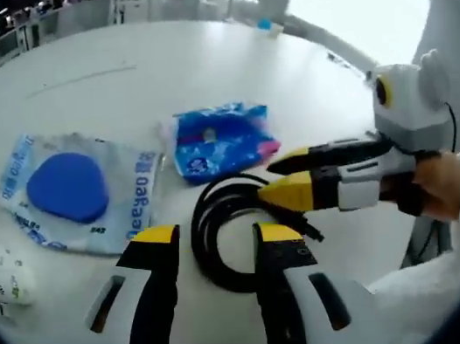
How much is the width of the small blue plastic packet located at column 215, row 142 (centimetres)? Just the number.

8.0

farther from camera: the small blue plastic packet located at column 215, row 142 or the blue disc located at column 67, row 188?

small blue plastic packet

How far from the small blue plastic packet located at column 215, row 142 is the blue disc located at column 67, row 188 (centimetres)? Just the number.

17.2

